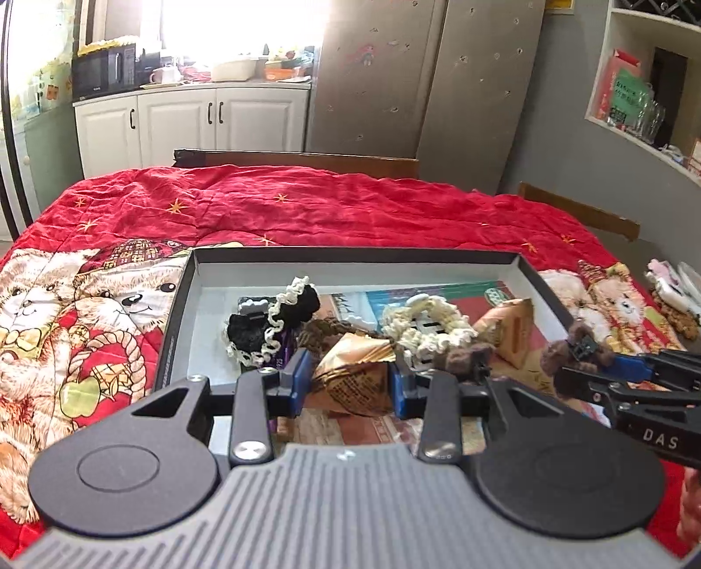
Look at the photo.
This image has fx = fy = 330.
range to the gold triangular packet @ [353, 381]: 5.2 inches
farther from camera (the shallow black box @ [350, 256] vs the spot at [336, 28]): the spot at [336, 28]
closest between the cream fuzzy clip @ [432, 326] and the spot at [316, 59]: the cream fuzzy clip @ [432, 326]
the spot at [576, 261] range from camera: 15.8 inches
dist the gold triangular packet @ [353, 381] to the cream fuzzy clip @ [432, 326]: 5.2 inches
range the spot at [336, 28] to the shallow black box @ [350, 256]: 43.6 inches
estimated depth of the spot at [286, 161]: 22.8 inches
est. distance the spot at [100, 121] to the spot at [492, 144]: 79.3 inches
